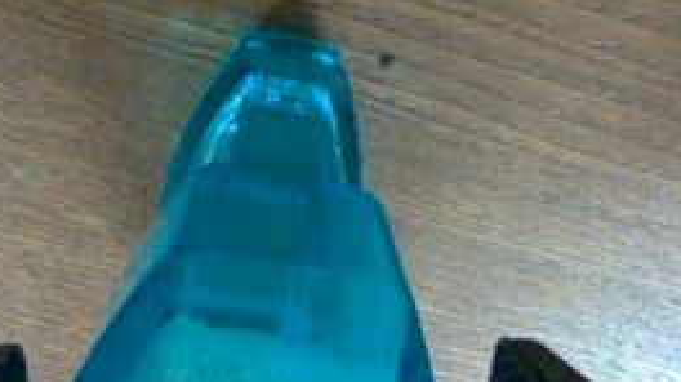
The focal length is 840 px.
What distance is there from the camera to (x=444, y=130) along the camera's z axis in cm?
19.8

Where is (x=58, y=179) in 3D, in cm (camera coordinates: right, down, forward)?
(-6.7, -0.3, 19.6)

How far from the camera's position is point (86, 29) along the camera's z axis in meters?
0.185

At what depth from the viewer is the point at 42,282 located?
0.205 metres

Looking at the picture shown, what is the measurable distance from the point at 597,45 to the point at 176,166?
3.95 inches

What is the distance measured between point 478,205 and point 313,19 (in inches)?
2.34

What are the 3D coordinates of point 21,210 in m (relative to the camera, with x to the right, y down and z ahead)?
(-0.077, 0.005, 0.198)

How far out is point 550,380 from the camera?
85 mm

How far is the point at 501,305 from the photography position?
0.213 metres

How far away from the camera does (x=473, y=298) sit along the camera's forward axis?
21.2 centimetres

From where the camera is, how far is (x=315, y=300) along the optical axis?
7.2cm

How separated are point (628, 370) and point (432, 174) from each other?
72 mm

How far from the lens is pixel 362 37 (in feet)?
0.621

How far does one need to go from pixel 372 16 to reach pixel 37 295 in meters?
0.106

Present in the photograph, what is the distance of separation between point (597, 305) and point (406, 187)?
57 mm

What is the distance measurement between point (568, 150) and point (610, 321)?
0.046 m

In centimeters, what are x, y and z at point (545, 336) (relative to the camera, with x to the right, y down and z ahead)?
(5.0, 3.5, 21.7)

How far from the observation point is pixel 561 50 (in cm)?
19.3
